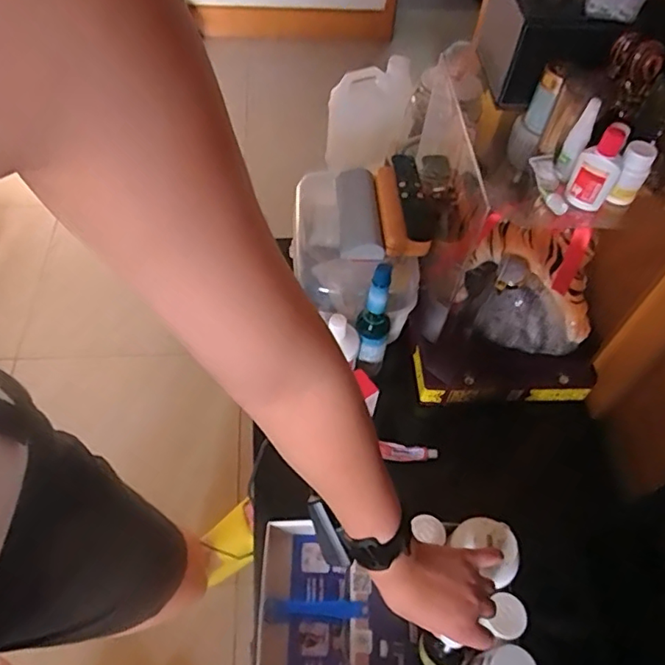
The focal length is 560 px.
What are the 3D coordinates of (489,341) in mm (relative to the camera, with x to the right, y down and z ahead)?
(224, 13, 797)

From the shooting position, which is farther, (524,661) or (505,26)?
(505,26)

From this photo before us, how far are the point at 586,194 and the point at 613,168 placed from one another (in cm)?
3.4

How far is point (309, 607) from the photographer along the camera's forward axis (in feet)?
2.122

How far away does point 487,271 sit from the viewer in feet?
2.762

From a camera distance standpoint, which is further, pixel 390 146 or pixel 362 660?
pixel 390 146

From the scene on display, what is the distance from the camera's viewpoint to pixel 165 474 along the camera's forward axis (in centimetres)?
130.7

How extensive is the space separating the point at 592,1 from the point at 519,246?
0.904 ft

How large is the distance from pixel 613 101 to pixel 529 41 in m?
0.110

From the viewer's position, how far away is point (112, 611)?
1.739ft

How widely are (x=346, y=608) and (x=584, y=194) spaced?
52.3cm

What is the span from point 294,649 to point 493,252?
54.2 centimetres

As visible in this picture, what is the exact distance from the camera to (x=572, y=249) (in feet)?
2.208

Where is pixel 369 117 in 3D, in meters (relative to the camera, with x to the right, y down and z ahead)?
(0.068, -0.393, 1.021)

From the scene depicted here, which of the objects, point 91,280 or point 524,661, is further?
point 91,280

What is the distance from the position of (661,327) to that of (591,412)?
0.167 m

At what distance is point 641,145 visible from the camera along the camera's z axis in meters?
0.544

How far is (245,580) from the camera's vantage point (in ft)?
3.825

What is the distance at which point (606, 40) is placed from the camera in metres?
0.594

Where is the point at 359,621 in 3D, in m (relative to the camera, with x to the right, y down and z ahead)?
(0.031, 0.333, 0.643)

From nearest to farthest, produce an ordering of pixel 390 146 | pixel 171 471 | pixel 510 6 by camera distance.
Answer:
pixel 510 6, pixel 390 146, pixel 171 471

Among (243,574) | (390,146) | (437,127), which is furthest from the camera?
(243,574)

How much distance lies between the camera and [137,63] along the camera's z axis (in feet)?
0.633
